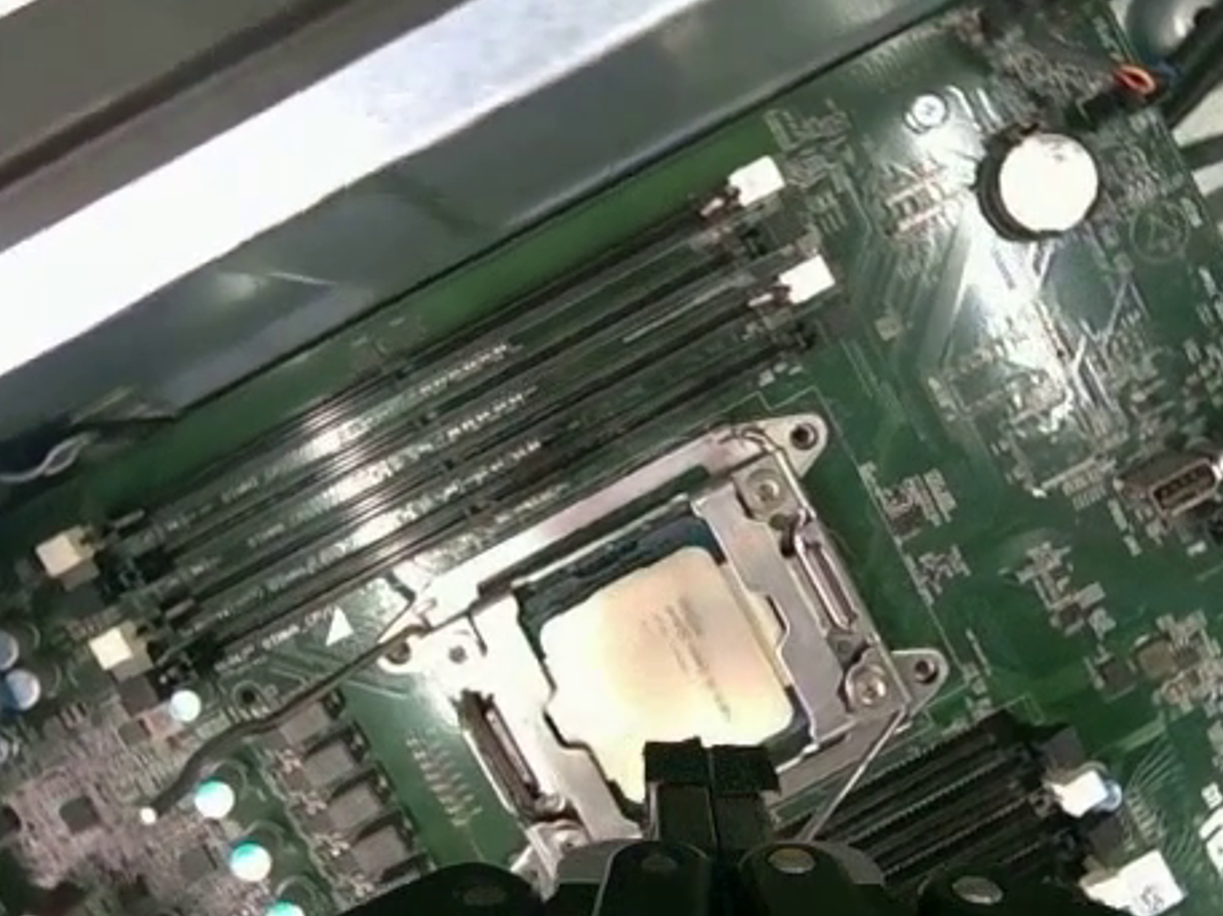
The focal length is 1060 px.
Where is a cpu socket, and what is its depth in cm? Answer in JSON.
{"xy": [683, 603], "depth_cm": 21.4}
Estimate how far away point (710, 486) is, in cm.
21.4
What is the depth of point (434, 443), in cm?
21.7
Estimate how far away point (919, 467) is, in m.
0.22
